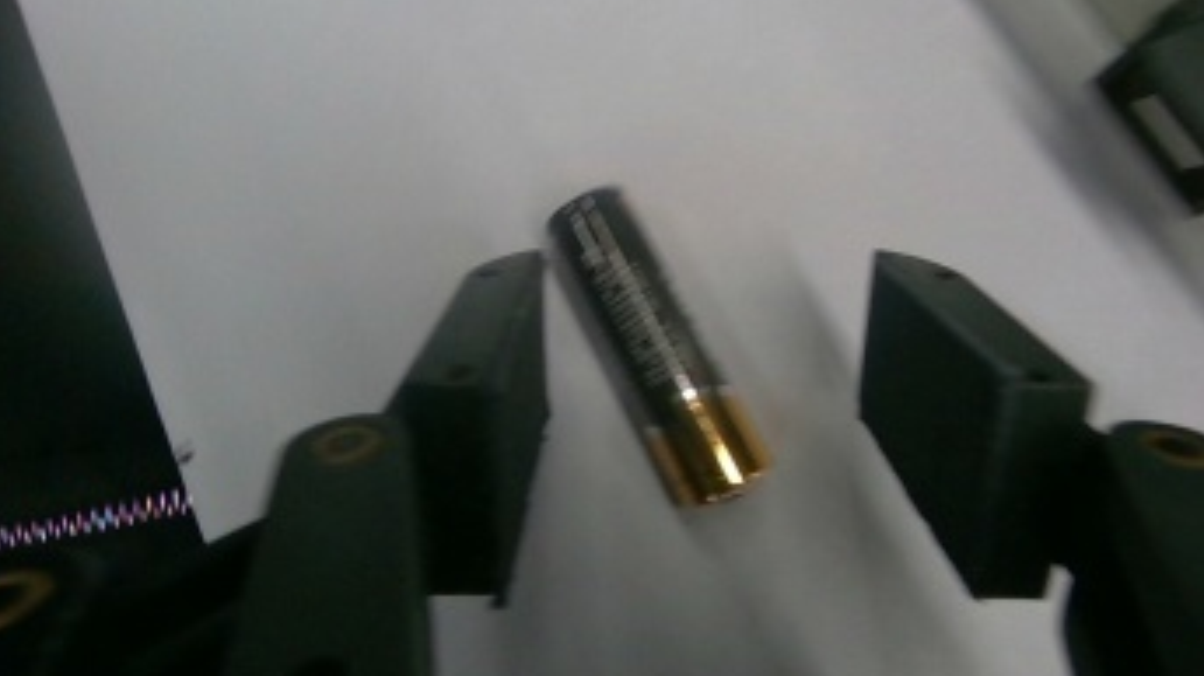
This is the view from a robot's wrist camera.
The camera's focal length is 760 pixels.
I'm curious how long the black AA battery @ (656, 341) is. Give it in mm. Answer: 50 millimeters
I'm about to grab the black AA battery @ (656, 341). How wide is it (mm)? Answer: 13 millimeters
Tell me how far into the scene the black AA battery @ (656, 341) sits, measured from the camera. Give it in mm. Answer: 111 millimeters
